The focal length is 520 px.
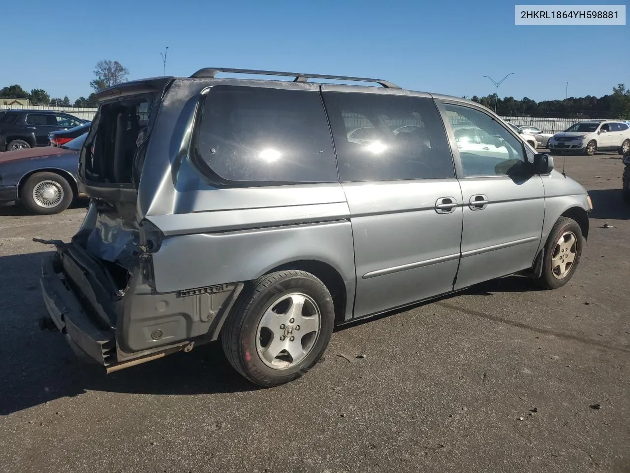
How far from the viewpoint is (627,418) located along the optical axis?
2973 mm

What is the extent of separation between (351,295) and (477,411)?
1.06m

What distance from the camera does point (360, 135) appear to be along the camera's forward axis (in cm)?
363

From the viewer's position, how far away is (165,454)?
103 inches

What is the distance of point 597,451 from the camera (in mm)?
2666

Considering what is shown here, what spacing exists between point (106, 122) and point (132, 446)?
231cm

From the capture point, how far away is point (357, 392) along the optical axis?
3.22 metres

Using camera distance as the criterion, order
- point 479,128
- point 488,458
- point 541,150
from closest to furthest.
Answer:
point 488,458, point 479,128, point 541,150

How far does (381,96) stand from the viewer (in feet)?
12.6

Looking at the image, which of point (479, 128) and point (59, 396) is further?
point (479, 128)

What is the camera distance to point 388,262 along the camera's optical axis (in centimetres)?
364

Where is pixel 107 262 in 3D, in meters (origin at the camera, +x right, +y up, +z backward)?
(-1.41, -0.18, -3.52)

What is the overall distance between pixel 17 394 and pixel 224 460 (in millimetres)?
1497

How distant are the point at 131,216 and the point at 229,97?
0.95m

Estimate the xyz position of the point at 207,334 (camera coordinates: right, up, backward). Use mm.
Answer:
(-613, -563, -2963)

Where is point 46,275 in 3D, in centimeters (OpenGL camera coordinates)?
(-192, -28, -369)

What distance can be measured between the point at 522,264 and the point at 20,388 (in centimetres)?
413

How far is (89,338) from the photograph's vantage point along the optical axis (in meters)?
2.76

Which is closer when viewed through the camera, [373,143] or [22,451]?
[22,451]

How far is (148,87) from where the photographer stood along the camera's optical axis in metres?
3.07

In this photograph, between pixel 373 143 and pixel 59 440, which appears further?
pixel 373 143

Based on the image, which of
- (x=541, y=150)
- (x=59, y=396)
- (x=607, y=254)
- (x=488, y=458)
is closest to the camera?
(x=488, y=458)

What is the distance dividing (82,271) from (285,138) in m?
1.54
